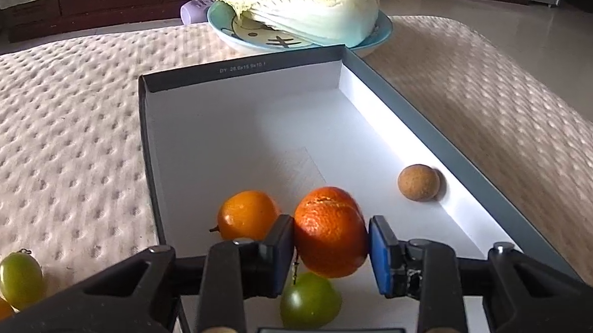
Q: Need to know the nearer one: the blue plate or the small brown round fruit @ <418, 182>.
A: The small brown round fruit is in front.
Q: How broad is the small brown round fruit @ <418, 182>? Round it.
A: roughly 3 centimeters
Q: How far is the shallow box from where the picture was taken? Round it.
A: The depth is 25 centimeters.
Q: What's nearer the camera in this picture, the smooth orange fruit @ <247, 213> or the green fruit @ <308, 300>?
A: The green fruit, it seems.
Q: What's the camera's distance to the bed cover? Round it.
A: Somewhere near 23 centimeters.
